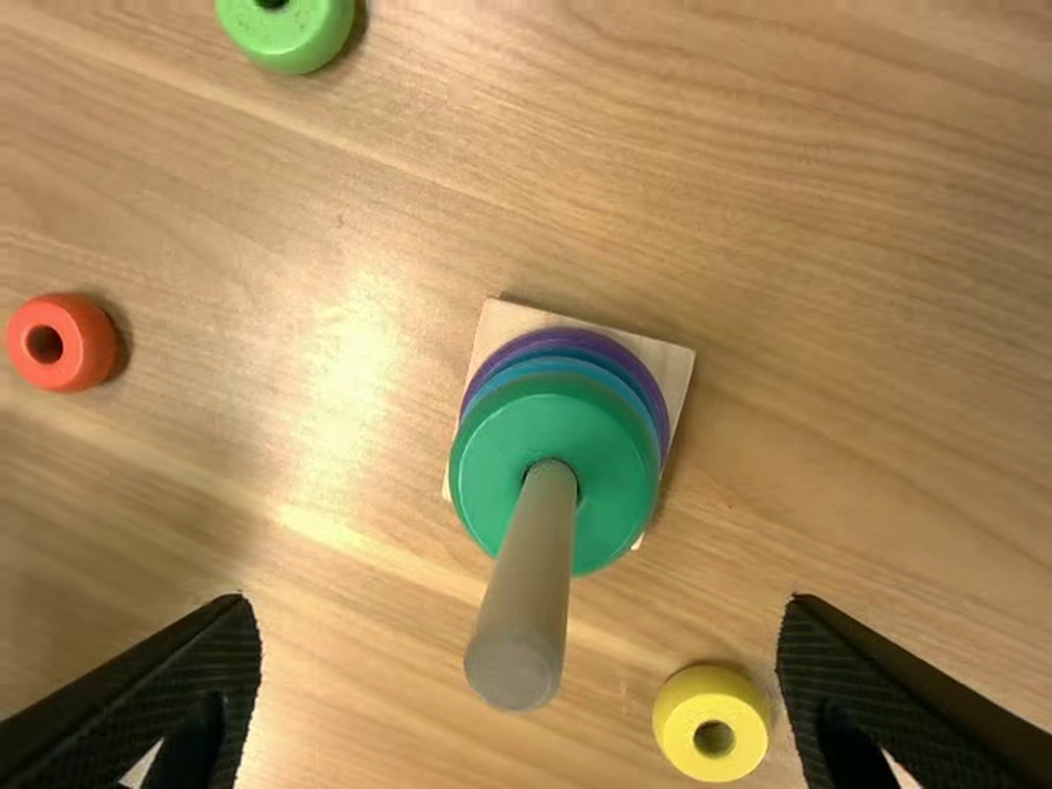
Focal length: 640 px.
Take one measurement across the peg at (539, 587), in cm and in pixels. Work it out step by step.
Physical size ≈ 1.3 cm
Opposite edges: (491, 579), (568, 592)
Size in the image = √((568 − 491)² + (592 − 579)²) = 78 px
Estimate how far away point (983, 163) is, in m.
0.234
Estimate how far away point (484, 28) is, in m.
0.246
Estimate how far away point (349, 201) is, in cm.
26.4
